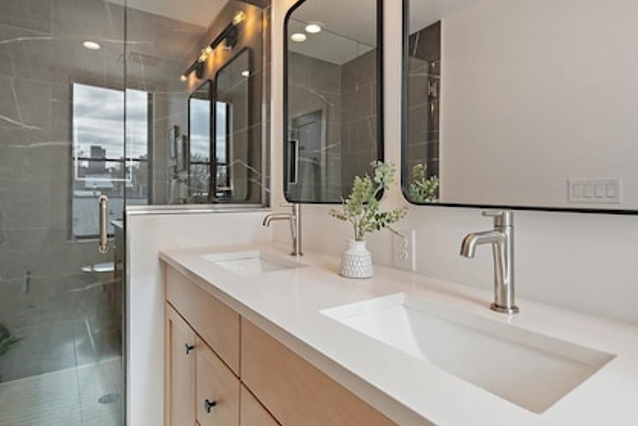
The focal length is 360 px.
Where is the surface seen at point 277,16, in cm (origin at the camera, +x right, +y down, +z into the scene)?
(-23, -105, 182)

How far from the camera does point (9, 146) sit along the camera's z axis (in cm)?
183

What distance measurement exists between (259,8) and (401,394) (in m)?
2.10

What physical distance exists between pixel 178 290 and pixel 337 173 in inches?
30.5

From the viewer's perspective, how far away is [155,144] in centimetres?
209

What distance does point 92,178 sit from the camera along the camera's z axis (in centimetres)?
199

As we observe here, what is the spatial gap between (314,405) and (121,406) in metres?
1.37

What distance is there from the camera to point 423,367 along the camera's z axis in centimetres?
52

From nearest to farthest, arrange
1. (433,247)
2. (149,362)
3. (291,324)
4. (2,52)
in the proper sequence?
(291,324), (433,247), (149,362), (2,52)

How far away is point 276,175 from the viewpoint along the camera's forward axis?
1894mm

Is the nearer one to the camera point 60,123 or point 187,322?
point 187,322

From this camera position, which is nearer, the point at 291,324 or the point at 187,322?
the point at 291,324

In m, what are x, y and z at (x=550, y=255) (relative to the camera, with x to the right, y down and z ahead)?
(0.51, 0.09, 0.85)

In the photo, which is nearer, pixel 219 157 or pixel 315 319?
pixel 315 319

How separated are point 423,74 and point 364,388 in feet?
3.05

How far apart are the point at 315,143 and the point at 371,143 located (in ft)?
1.24

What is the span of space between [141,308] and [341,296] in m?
1.04

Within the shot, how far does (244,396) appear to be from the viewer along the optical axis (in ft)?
2.72

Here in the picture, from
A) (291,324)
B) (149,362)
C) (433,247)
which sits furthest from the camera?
(149,362)

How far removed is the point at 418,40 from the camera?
1101mm

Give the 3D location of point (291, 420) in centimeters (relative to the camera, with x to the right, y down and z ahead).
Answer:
(-5, 37, 66)

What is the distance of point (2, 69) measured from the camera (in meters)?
1.79

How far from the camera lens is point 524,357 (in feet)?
2.30
